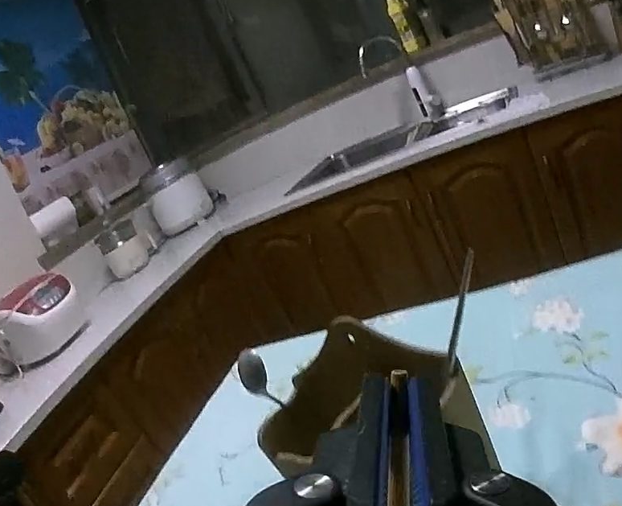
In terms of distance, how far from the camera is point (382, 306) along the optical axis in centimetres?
164.8

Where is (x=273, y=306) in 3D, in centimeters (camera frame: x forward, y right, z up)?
(180.1, -13.8, -19.2)

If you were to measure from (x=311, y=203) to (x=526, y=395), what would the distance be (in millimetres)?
1186

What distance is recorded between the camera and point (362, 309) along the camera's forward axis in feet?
5.506

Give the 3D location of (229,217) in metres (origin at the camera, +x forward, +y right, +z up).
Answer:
(1.853, -0.309, 0.132)

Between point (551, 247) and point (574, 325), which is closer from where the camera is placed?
point (574, 325)

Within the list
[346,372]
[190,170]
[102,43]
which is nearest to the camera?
[346,372]

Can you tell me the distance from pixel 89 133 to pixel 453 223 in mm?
1745

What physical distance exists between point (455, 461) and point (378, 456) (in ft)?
0.047

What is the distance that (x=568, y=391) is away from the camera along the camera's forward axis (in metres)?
0.400

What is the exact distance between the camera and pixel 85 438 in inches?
42.44

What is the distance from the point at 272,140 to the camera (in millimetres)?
2136

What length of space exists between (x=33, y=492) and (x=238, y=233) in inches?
42.56

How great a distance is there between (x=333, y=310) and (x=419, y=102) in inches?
31.50

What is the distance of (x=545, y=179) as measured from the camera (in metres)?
1.266

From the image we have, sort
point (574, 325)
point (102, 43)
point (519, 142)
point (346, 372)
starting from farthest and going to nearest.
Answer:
point (102, 43) > point (519, 142) > point (574, 325) > point (346, 372)

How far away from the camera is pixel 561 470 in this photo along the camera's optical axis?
0.329 m

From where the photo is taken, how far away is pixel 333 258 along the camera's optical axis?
1.624 metres

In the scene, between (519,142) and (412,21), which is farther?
(412,21)

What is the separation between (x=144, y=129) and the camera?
2.498 meters

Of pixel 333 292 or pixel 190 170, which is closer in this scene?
pixel 333 292

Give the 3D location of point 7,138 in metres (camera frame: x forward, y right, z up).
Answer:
(1.767, -1.298, 0.470)

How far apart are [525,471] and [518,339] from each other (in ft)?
0.601
